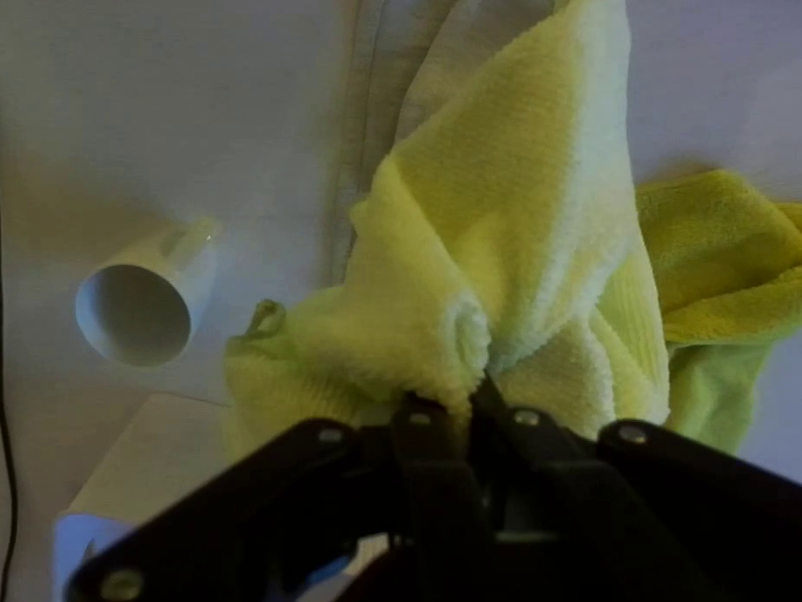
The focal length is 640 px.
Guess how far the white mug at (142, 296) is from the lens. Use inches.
19.3 inches
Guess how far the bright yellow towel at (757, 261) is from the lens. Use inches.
17.5 inches
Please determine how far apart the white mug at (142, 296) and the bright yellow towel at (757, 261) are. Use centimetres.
44.4 centimetres
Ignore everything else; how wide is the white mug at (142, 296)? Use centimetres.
7.6 centimetres
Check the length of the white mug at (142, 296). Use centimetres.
11.7 centimetres
